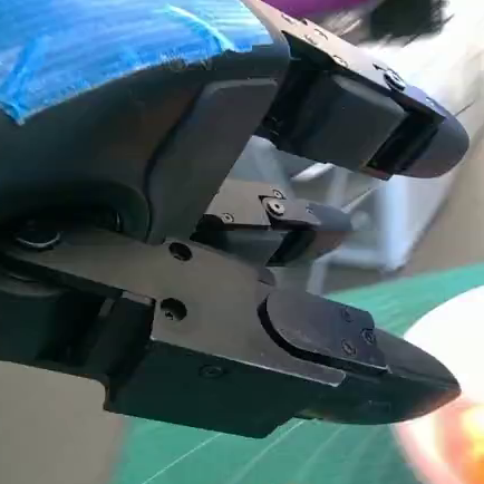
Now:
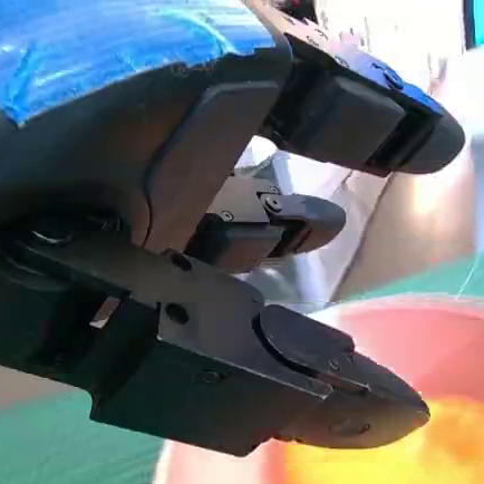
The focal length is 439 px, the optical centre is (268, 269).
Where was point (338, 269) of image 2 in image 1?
[417, 221]
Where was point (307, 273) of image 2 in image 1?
[388, 224]
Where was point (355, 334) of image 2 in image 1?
out of view
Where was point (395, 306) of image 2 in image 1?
out of view
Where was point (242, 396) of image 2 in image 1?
on the gripper
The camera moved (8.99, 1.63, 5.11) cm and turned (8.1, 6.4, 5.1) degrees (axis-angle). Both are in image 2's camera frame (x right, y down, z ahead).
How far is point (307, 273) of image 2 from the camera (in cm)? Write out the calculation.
Match in image 1: (388, 224)
Lens distortion: small
Without the rotation = (388, 224) rotated by (-8.1, -6.4, -5.1) degrees = (335, 278)
Parallax in x = 335 - 307 = 28 px
Pixels from centre = 335 - 268 = 67 px
Depth = (focal length * move right - pixels from centre * move ahead) / parallax = (439 * 8.99 - 67 * 5.11) / 28 = (3946.61 - 342.37) / 28 = 3604.24 / 28 = 128.7 cm
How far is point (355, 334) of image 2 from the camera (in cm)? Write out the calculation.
Match in image 1: out of view, so can't triangulate
Depth by eye: about 26.1 cm
